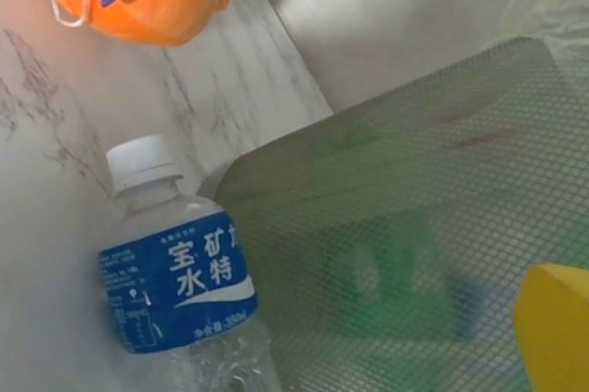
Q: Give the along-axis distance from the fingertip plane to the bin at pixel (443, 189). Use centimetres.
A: Roughly 13.2 centimetres
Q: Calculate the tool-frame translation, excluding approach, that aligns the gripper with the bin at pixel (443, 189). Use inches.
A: 3.6 inches to the right / 3.1 inches down
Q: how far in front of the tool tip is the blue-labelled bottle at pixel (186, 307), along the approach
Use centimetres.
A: Roughly 9.3 centimetres
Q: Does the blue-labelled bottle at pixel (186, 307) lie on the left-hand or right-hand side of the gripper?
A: Left
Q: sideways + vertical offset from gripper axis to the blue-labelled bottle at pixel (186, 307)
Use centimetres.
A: 1.6 centimetres to the left / 10.9 centimetres down
